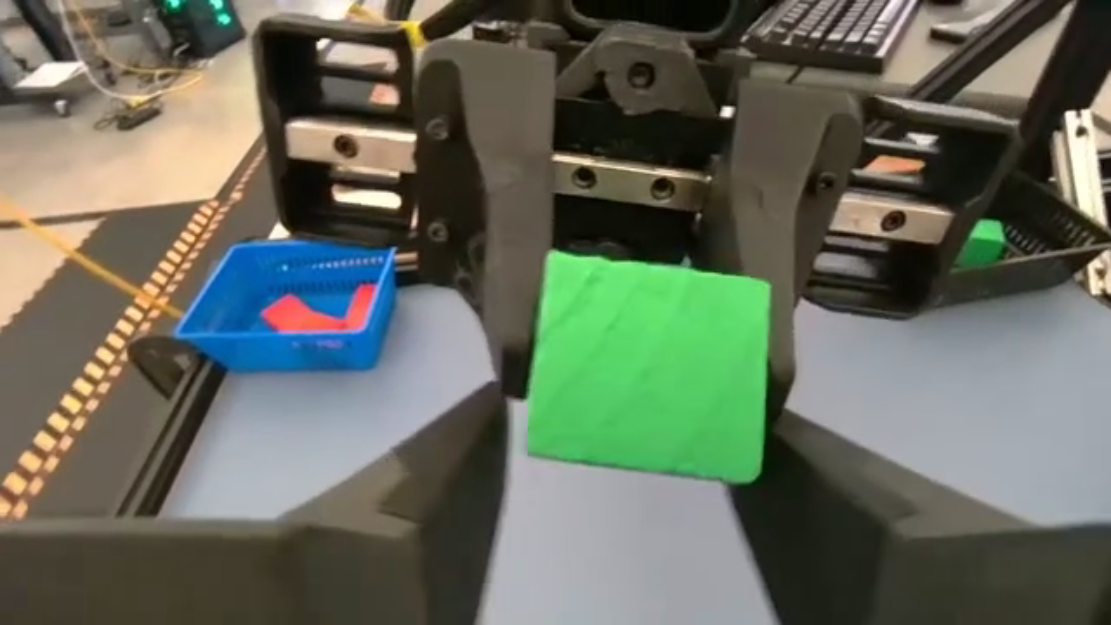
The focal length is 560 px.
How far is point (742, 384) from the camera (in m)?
0.076
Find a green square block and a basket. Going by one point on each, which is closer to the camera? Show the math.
Green square block: pixel (650, 356), depth ≈ 7.8 cm
Basket: pixel (268, 269), depth ≈ 49.7 cm
Compare the depths: 7.8 < 49.7
Closer: green square block
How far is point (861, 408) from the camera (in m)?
0.386
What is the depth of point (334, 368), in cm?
45.6
